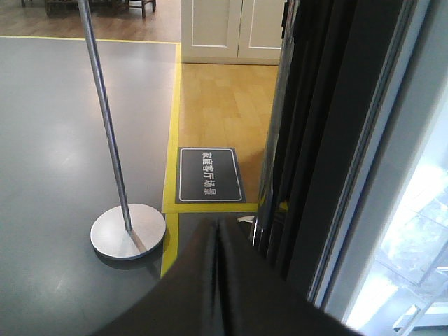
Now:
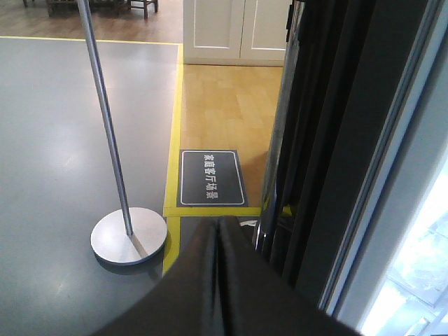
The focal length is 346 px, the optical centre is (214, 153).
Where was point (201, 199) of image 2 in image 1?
[200, 196]
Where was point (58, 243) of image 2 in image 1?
[58, 240]
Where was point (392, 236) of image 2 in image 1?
[377, 220]
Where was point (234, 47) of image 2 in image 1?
[232, 46]
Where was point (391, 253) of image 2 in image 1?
[377, 237]
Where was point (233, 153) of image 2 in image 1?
[231, 151]
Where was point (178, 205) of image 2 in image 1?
[176, 201]
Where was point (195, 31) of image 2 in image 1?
[193, 30]
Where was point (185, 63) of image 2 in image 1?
[183, 62]
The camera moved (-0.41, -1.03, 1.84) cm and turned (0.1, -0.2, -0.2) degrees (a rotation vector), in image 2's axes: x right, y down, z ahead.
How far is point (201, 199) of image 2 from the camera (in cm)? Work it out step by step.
Same point in image 1: (200, 196)
Lens distortion: small
Corrected for the turn = (200, 196) rotated by (-0.1, 0.2, 0.2) degrees = (201, 197)
Disparity in y = 197 - 199 = -2 px, too small to triangulate
Depth by eye ~ 151.2 cm
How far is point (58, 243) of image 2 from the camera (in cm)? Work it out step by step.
Same point in image 1: (58, 240)
Lens distortion: small
Corrected for the turn = (58, 240) rotated by (-0.1, 0.2, 0.2) degrees = (59, 240)
Disparity in y = 240 - 243 = -3 px, too small to triangulate
Depth by eye ~ 128.2 cm
